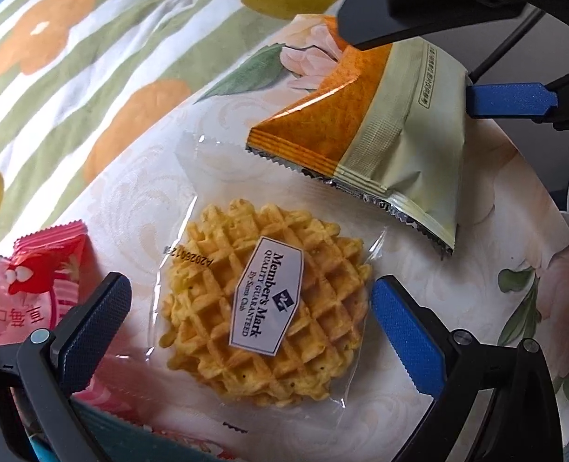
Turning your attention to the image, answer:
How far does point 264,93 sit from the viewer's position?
0.155 meters

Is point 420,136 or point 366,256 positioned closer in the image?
point 420,136

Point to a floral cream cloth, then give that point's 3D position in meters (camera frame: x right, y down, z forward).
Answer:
[141, 189], at (-0.075, -0.021, 0.136)

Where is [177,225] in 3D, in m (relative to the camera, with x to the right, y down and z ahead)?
(-0.052, -0.002, 0.135)

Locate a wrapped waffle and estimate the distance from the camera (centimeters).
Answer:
[266, 305], 10.7 centimeters

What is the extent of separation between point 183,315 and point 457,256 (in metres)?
0.151

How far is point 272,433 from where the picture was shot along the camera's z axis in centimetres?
11.7

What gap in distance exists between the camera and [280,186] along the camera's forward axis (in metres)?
0.144

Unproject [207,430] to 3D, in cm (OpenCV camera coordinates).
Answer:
(-3.4, 10.1, 11.4)

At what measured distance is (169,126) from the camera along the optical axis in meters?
0.147

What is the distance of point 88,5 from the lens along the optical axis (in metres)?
0.354

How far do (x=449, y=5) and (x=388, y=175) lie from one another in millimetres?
81

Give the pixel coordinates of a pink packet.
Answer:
(1, 287)

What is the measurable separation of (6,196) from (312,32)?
16.88 inches

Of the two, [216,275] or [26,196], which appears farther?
[26,196]

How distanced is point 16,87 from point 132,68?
0.280m

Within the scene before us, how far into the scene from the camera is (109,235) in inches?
5.15

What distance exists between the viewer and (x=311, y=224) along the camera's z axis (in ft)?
0.416

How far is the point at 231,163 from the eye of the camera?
0.470 feet
